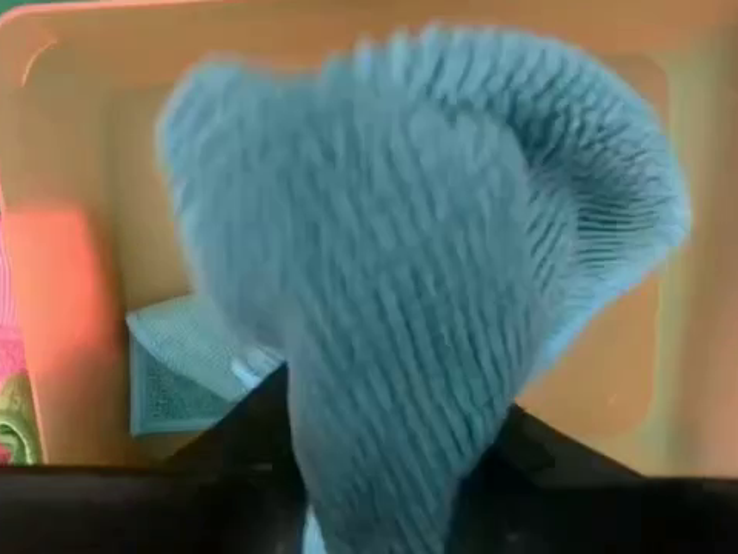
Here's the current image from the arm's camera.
To point right at the blue towel seen at (422, 263), the image-frame shift for the gripper is up.
In the left-right direction, the blue towel seen at (422, 263) is displaced from the claw by 0.007 meters to the right.
From where the picture was taken, the blue towel seen at (422, 263) is about 0.069 meters away.
